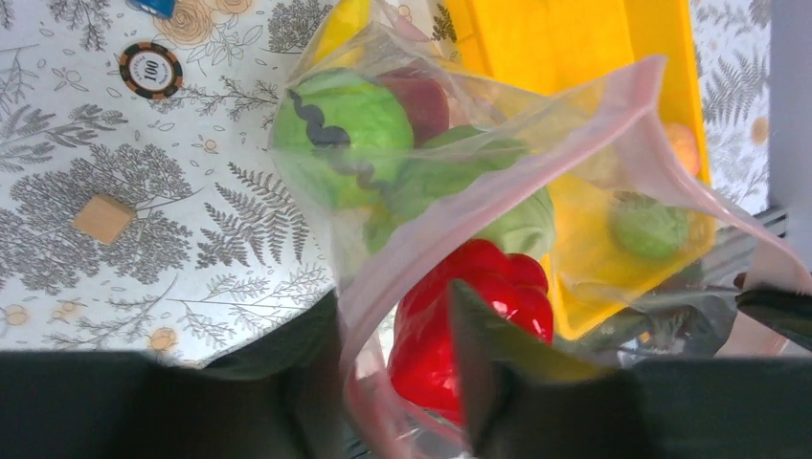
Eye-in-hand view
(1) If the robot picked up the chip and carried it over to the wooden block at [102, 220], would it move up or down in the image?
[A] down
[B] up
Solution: A
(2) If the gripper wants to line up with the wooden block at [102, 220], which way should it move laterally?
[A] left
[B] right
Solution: A
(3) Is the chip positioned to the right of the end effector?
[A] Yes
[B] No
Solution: B
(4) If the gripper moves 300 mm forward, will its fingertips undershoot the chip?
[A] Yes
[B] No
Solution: B
